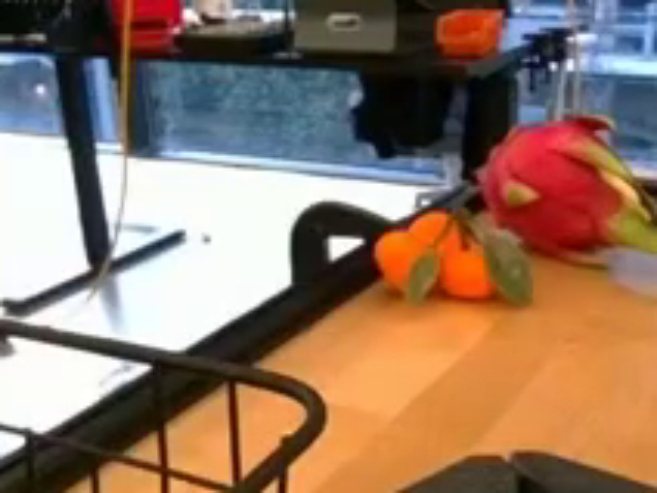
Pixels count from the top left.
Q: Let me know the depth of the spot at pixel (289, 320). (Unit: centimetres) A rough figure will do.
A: It's roughly 60 cm from the lens.
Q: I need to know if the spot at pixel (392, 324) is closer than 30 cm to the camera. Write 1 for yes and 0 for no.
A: 0
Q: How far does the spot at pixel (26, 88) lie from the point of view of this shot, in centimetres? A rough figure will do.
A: Approximately 338 cm.
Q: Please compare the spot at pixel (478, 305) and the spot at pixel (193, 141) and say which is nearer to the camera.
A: Pretty sure it's the spot at pixel (478, 305).
